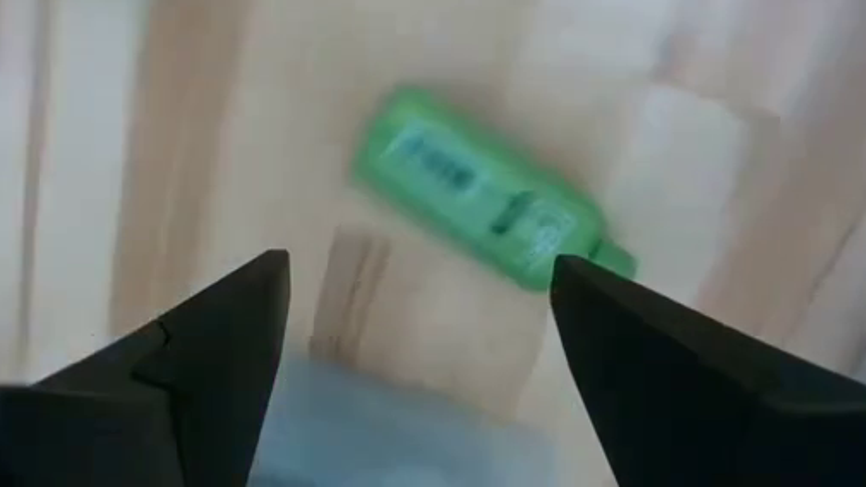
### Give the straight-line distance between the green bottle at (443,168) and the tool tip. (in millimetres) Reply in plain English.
From the fingertips, the distance to the green bottle at (443,168) comes to 69 millimeters.

